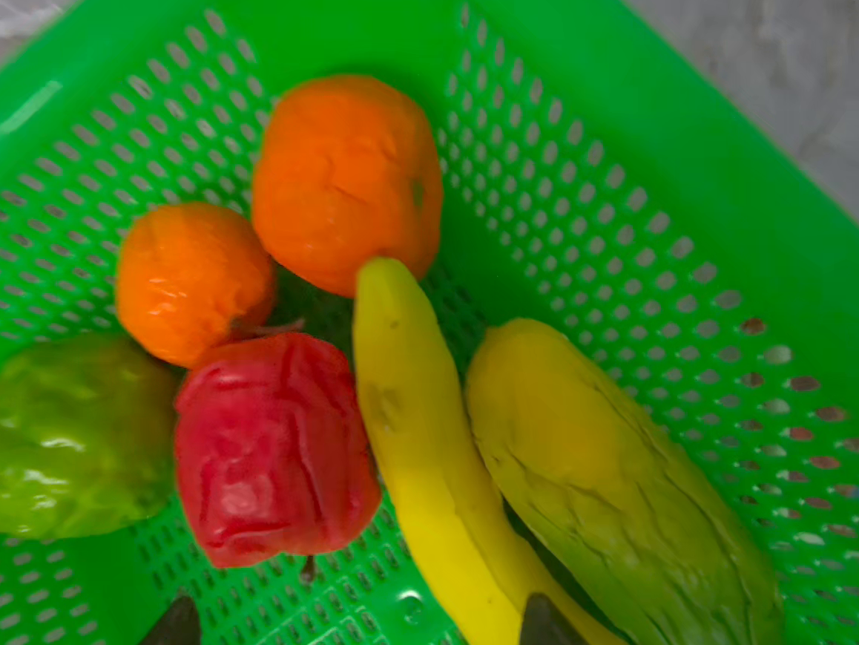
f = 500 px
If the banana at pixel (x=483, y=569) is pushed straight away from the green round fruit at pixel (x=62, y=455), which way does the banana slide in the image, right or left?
right
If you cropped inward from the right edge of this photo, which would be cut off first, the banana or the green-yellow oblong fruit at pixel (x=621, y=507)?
the green-yellow oblong fruit
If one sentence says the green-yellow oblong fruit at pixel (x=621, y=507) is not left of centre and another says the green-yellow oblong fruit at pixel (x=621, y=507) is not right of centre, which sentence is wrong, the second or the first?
the second
